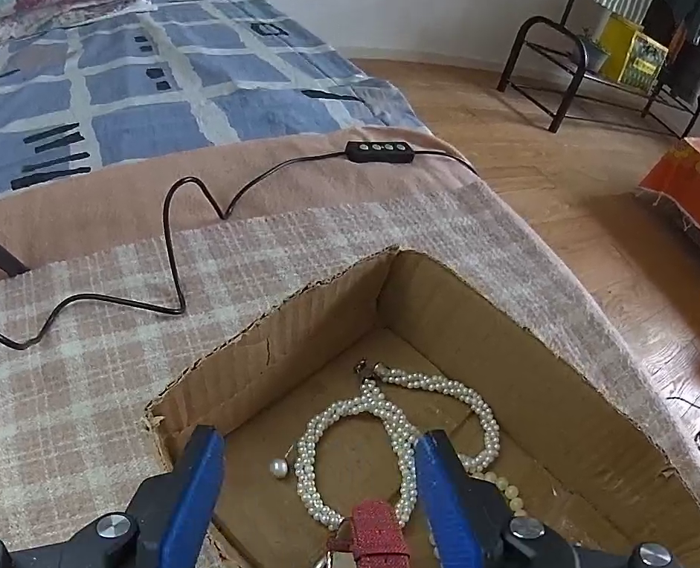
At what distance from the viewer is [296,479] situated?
20.8 cm

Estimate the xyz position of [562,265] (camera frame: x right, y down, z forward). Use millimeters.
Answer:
(187, -19, 373)

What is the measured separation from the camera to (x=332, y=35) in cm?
147.5

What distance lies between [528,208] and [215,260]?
3.242 ft

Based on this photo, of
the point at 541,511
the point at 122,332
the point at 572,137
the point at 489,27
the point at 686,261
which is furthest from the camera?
the point at 489,27

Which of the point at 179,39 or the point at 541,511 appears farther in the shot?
the point at 179,39

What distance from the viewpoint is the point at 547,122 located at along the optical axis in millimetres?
1611

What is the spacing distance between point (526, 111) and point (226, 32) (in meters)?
1.307

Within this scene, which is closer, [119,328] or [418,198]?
[119,328]

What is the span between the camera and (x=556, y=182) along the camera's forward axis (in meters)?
1.252

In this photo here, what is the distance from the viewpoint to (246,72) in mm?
577

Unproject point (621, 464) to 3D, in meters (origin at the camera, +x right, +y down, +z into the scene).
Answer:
(0.153, 0.095, 0.208)

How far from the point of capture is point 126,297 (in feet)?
0.863

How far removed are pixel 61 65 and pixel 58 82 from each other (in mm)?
74

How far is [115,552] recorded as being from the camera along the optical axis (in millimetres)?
59

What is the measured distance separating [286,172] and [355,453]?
9.88 inches

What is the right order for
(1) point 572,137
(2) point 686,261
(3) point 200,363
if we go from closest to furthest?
1. (3) point 200,363
2. (2) point 686,261
3. (1) point 572,137

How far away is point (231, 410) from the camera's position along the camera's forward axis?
0.687 feet

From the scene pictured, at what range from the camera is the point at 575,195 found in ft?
4.055

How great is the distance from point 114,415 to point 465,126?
4.462ft

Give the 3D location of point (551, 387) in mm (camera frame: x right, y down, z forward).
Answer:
(109, 53, 225)

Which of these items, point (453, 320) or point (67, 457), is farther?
point (453, 320)

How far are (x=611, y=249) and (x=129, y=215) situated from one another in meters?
1.157
